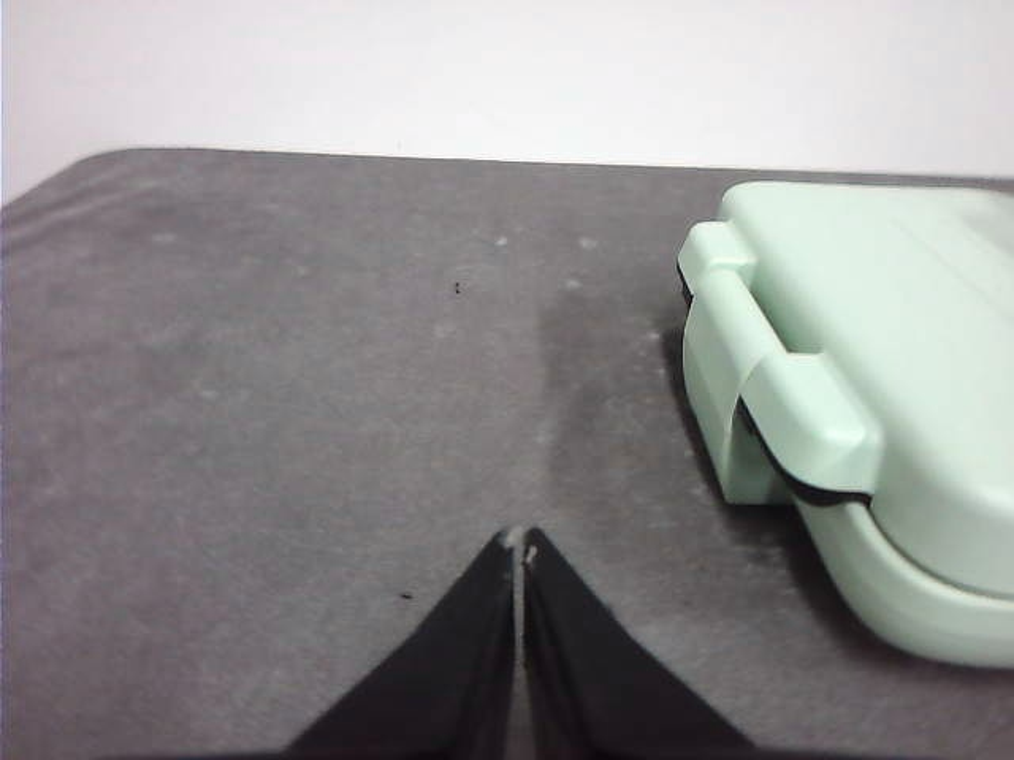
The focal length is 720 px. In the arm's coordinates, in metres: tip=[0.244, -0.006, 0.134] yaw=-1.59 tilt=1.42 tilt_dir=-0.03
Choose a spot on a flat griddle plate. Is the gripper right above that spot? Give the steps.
Flat griddle plate: pixel (888, 396)
Spot straight below the gripper: below the picture
Offset right in the picture ≈ 0.112 m
Offset up in the picture ≈ 0.096 m
Picture right, in the arm's axes = (cos(yaw), sin(yaw)) = (cos(-1.59), sin(-1.59)) = (-0.019, -1.000)
Picture up, in the arm's axes = (-sin(yaw), cos(yaw)) = (1.000, -0.019)
Move = offset right · picture right + offset up · picture up = 0.112 · (-0.019, -1.000) + 0.096 · (1.000, -0.019) = (0.094, -0.114) m
Target = tip + move = (0.244, -0.006) + (0.094, -0.114) = (0.338, -0.120) m
Length of the move = √(0.094² + (-0.114)²) = 0.148 m
Lined up (within 0.02 m)? 0.148 ≥ 0.02, so no
